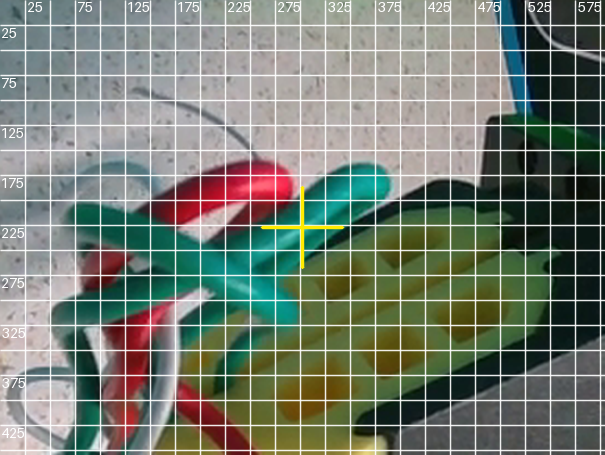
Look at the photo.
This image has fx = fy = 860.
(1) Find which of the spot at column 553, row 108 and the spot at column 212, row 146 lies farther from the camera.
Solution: The spot at column 553, row 108.
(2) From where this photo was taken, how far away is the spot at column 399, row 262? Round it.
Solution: 13 centimetres.
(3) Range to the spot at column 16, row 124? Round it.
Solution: 26 centimetres.
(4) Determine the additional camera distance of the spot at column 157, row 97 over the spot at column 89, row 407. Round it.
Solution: 20 centimetres.
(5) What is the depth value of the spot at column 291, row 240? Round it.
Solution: 9 centimetres.
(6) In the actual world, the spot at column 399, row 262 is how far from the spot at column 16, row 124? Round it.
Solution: 16 centimetres.
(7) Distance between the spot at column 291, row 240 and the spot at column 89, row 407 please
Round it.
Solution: 4 centimetres.
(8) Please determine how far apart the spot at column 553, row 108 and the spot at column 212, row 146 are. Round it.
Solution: 37 centimetres.
